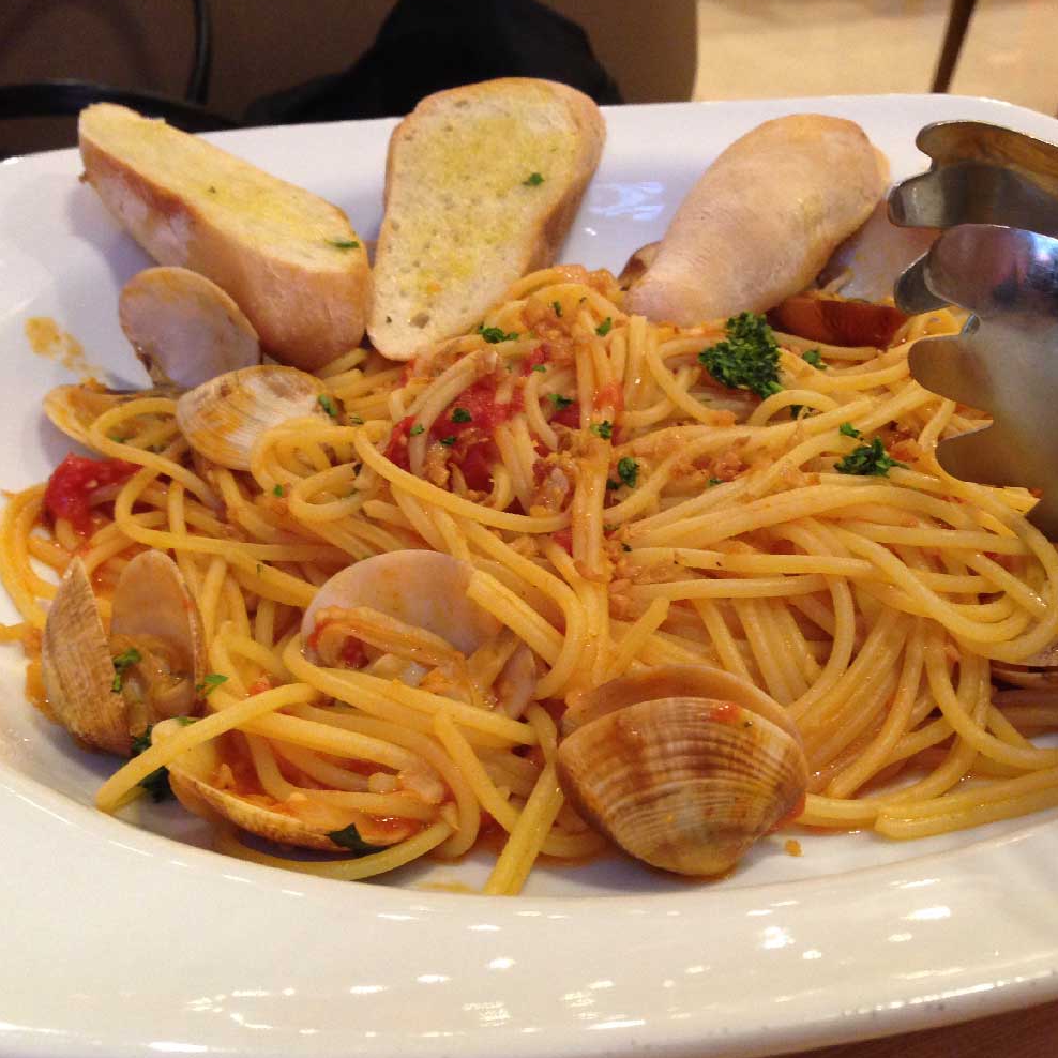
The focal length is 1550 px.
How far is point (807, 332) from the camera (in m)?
0.348
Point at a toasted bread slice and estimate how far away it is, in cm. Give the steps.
Location: (233, 231)
Edges: (79, 116), (362, 328)
Span in the image = √((362 − 79)² + (328 − 116)²) = 354 px
Actual span ≈ 7.7 cm
Depth = focal length × actual span ÷ span in the image = 1550 × 7.7 ÷ 354 = 33.7 cm
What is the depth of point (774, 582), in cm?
28.3
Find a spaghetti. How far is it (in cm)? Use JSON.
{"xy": [611, 585], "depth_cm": 28.0}
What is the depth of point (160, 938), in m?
0.203
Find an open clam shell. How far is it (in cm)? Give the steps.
Location: (682, 768)
Edges: (560, 749), (807, 784)
Span in the image = √((807 − 560)² + (784 − 749)²) = 249 px
Actual span ≈ 3.8 cm
Depth = focal length × actual span ÷ span in the image = 1550 × 3.8 ÷ 249 = 23.7 cm
